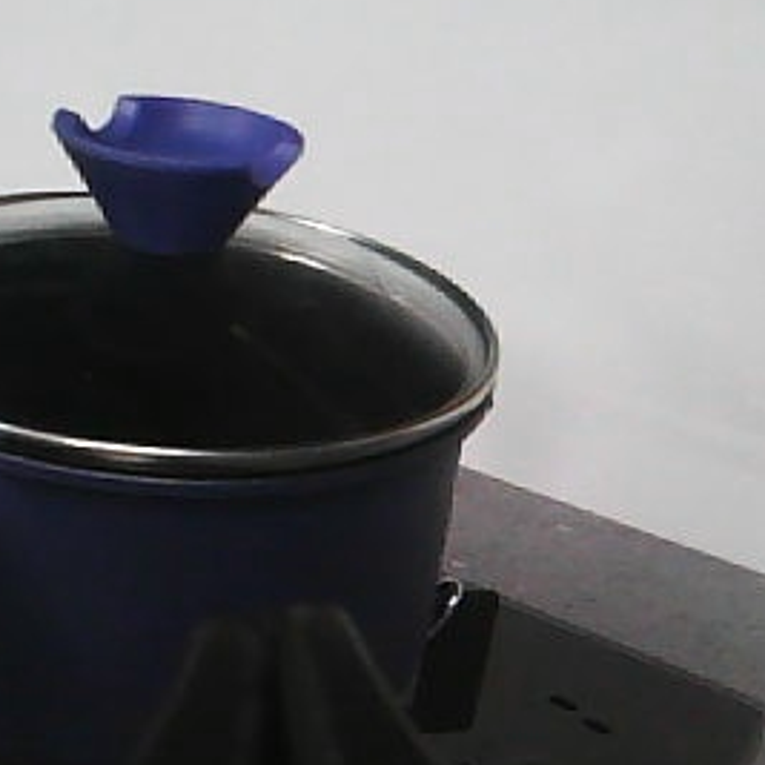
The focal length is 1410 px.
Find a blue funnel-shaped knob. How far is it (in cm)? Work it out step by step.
Pixel: (176, 167)
Edges: (81, 174), (282, 174)
Size in pixels = 282 - 81 = 201 px
Physical size ≈ 4.7 cm
Distance = focal length · physical size / size in pixels = 1410 · 4.7 / 201 = 33.0 cm
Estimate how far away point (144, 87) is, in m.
0.660
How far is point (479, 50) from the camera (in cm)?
56.4
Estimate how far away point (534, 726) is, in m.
0.458
